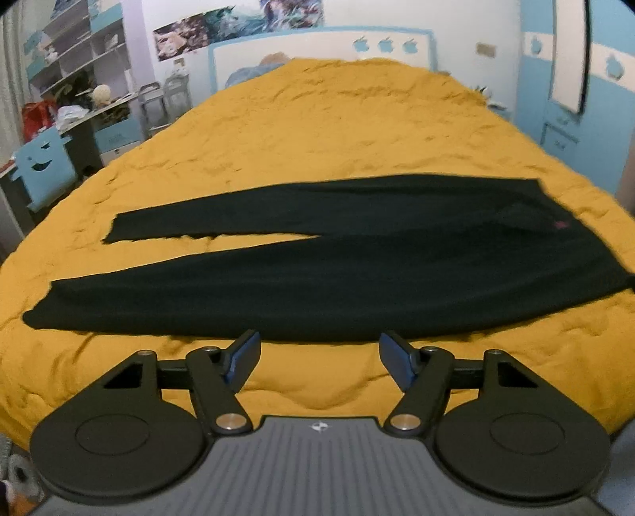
The depth gap between the surface at (192, 191) and the farther surface at (205, 77) is 41.9 inches.
Depth-wise, of the surface at (374, 335) and the surface at (191, 237), the nearer is the surface at (374, 335).
From the lens, the surface at (261, 103) is about 45.1 inches away.
The straight-line distance between the surface at (448, 340) and the surface at (192, 191) is 21.7 inches.
